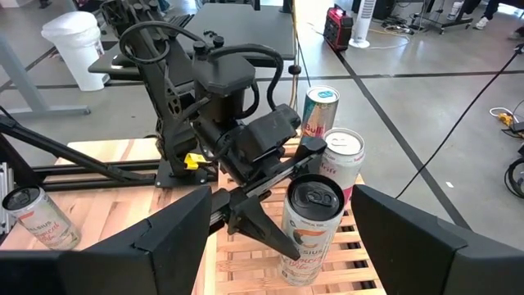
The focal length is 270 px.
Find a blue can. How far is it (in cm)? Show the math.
Position in the image: (321, 102)
Opposite edges: (303, 113), (334, 117)
Size in pixels = √((334 - 303)² + (117 - 113)²) = 31 px
Real size ≈ 5.2 cm
Depth = focal length · real size / size in pixels = 270 · 5.2 / 31 = 45.3 cm
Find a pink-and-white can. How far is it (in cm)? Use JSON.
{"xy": [342, 156], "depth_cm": 34.4}
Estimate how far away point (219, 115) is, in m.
0.29
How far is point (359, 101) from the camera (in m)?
2.46
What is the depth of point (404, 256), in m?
0.07
